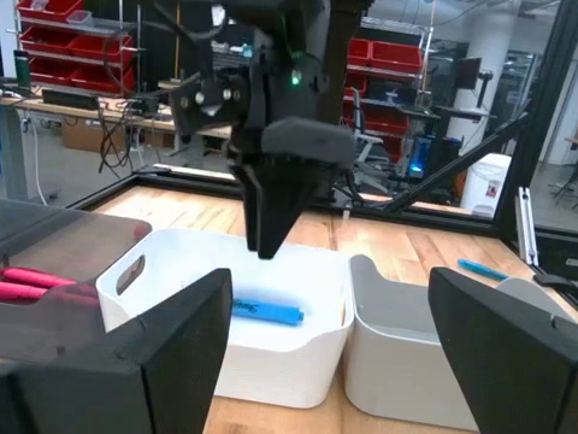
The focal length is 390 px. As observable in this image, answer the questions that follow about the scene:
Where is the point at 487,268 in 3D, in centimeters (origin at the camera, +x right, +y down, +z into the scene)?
(31.4, 8.1, 60.7)

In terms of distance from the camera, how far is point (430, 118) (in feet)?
11.72

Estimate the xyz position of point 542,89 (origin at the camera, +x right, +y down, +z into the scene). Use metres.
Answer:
(0.459, -0.230, 0.689)

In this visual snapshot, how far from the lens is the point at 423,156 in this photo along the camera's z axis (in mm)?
3863

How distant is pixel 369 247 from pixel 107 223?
0.40 m

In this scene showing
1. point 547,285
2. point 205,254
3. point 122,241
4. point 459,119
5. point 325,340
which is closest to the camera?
point 325,340

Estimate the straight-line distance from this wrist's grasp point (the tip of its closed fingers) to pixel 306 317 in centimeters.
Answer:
30.3

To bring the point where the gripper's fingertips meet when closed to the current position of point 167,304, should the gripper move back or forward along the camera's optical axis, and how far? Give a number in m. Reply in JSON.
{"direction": "back", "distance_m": 0.028}

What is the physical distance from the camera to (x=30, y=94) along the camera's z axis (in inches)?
84.73

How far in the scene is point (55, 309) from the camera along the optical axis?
11.73 inches

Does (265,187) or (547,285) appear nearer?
(265,187)

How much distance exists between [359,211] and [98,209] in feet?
1.58

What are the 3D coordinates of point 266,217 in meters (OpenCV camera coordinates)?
(-0.016, 0.000, 0.283)

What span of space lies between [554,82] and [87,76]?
12.122 feet

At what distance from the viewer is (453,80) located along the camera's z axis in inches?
149.78

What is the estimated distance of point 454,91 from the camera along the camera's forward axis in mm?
3792

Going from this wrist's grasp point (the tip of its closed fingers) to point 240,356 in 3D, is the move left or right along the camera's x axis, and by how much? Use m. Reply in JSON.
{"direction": "left", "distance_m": 0.049}

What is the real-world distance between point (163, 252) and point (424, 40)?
3.84m

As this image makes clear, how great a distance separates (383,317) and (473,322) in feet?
1.15

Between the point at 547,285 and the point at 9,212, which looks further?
the point at 547,285

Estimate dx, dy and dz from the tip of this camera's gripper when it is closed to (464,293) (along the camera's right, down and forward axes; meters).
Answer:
(0.027, -0.003, -0.022)

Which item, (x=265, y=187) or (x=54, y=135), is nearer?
(x=265, y=187)

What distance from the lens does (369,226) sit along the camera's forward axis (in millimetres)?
752

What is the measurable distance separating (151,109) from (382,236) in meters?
1.70

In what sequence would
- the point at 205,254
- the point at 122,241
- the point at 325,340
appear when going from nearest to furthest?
the point at 325,340 < the point at 205,254 < the point at 122,241

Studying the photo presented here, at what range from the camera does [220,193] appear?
81.6 centimetres

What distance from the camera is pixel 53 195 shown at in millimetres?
2603
